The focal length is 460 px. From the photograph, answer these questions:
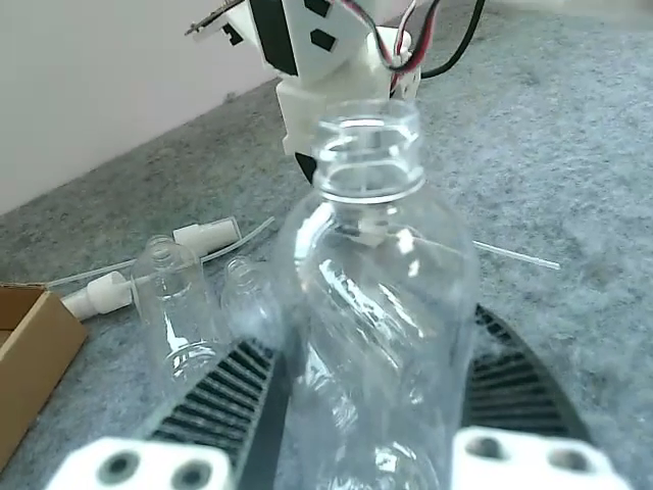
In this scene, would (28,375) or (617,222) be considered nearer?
(28,375)

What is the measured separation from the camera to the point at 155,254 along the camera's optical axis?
0.306m

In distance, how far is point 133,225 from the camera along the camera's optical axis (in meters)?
0.352

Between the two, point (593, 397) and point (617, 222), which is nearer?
point (593, 397)

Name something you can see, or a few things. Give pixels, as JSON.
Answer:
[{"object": "clear open-necked bottle", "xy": [373, 296]}]

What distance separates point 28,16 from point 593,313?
1.406 feet

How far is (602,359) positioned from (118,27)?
419mm

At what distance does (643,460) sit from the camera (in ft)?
0.561

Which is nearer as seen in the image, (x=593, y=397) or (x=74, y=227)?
(x=593, y=397)

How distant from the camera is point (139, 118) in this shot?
43.3cm

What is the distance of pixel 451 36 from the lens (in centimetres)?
47.2

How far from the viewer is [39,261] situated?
0.342m

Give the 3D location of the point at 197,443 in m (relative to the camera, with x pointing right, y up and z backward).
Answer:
(-0.023, -0.036, -0.084)

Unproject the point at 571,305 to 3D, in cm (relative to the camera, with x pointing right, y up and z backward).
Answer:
(11.9, -3.0, -22.4)

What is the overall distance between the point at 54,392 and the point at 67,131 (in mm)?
246

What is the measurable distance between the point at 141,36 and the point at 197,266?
23.2 centimetres

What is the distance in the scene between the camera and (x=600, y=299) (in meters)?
0.223

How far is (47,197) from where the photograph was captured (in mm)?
407
